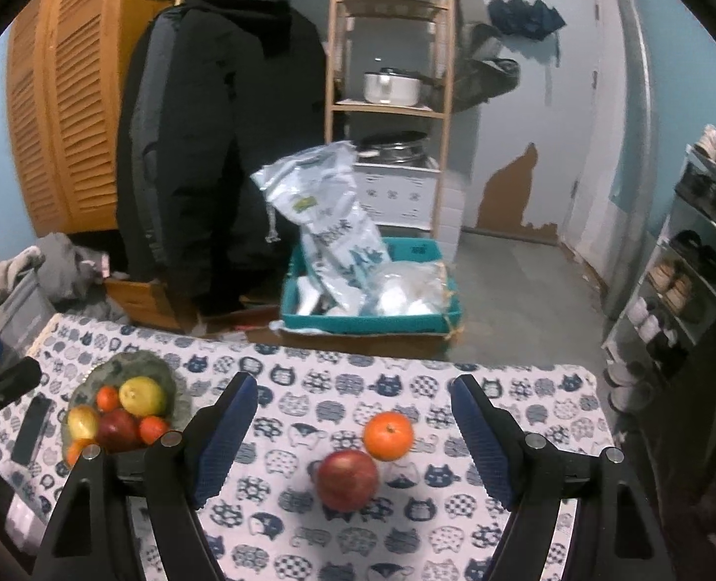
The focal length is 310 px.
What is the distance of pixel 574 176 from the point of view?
1342 millimetres

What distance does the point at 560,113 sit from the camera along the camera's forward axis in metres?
1.146

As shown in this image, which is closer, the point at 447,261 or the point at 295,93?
the point at 295,93

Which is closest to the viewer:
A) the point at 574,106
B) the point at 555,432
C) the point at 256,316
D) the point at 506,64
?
the point at 555,432

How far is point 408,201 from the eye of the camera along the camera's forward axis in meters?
0.742

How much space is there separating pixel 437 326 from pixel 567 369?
0.264 metres

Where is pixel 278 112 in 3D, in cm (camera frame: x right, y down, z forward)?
(-16.8, -38.4, 56.0)

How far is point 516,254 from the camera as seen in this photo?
4.923ft

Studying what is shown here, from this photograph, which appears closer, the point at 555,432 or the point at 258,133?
the point at 555,432

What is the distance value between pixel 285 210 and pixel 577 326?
1239 mm

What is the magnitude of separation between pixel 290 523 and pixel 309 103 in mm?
830

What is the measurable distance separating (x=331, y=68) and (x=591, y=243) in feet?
5.231

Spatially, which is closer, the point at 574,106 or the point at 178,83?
the point at 178,83

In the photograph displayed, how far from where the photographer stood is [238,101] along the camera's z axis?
1.633 ft

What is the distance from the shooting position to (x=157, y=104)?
0.446m

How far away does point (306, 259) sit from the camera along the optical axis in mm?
617

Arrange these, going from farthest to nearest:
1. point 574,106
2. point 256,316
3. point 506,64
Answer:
point 574,106
point 256,316
point 506,64

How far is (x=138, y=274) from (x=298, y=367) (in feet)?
1.854

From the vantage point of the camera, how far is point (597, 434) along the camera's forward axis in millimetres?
312

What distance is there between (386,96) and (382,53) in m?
0.311

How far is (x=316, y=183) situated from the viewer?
0.583 metres

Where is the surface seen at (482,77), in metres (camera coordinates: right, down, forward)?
(0.317, -0.545, 0.592)

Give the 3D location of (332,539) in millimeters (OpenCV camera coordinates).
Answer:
(-28, 277, 255)
